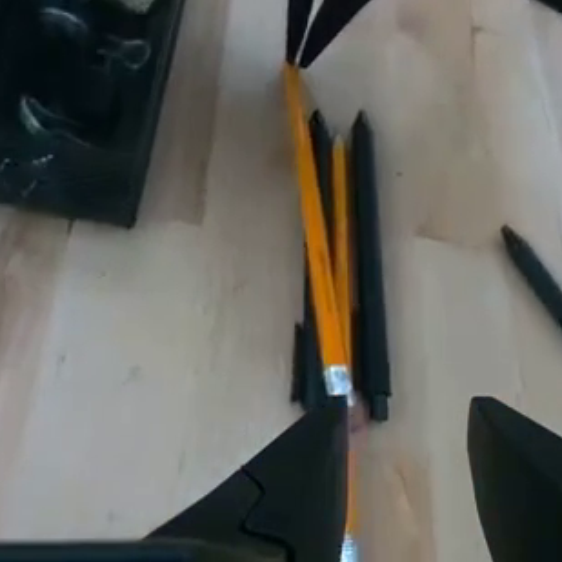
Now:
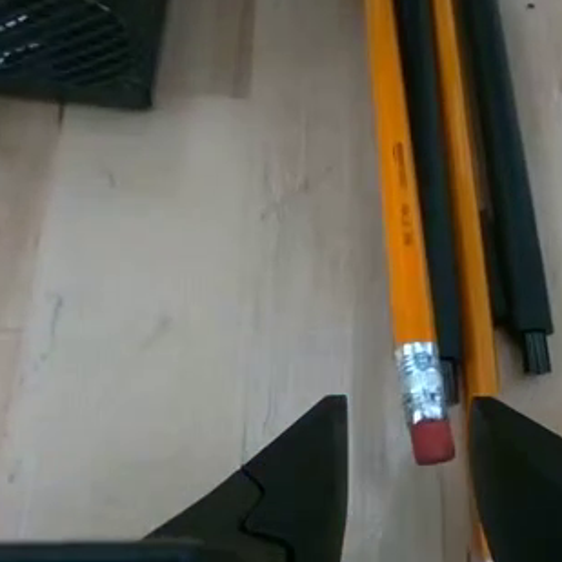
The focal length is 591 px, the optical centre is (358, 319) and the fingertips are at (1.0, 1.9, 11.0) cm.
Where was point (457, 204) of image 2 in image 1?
[343, 296]
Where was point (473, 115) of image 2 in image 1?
[353, 246]
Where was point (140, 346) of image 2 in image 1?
[118, 387]
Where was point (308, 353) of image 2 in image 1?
[232, 403]
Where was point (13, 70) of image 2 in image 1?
[40, 192]
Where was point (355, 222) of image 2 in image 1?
[267, 315]
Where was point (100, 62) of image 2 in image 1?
[102, 191]
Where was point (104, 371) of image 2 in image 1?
[91, 405]
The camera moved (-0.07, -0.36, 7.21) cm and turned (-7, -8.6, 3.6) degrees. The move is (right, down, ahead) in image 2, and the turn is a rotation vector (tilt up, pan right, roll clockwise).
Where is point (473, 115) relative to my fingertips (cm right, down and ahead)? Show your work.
Match in image 1: (353, 246)
Lens distortion: small
With the camera's turn undone = (353, 246) rotated by (7, 8.6, -3.6) degrees = (436, 168)
Parallax in y = 168 − 115 = 53 px
Pixels from centre = 168 − 319 = -151 px
Depth = (focal length × move down − pixels from centre × move ahead) / parallax = (591 × (-0.36) − (-151) × 7.21) / 53 = (-212.76 − (-1088.71)) / 53 = 875.95 / 53 = 16.5 cm
Right of the camera = (x − centre x) × depth / focal length = (473 − 358) × 16.5 / 591 = 3.2 cm
Down from the camera = (y − centre y) × depth / focal length = (115 − 319) × 16.5 / 591 = -5.7 cm
Offset = (right, down, depth) − fingertips = (3.2, -5.7, 16.5) − (1.0, 1.9, 11.0) = (2.2, -7.6, 5.5) cm
Between the fingers? no
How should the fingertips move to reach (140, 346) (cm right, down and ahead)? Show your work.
Match in image 1: (118, 387)
Lens distortion: small
With the camera's turn undone = (118, 387) rotated by (7, 8.6, -3.6) degrees = (220, 324)
Parallax in x = 220 − 140 = 80 px
Pixels from centre = 220 − 358 = -138 px
Depth = (focal length × move right − pixels from centre × move ahead) / parallax = (591 × (-0.07) − (-138) × 7.21) / 80 = (-41.37 − (-994.98)) / 80 = 953.61 / 80 = 11.9 cm
Right of the camera = (x − centre x) × depth / focal length = (140 − 358) × 11.9 / 591 = -4.4 cm
Down from the camera = (y − centre y) × depth / focal length = (346 − 319) × 11.9 / 591 = 0.5 cm
Offset = (right, down, depth) − fingertips = (-4.4, 0.5, 11.9) − (1.0, 1.9, 11.0) = (-5.4, -1.4, 0.9) cm
Between the fingers? no
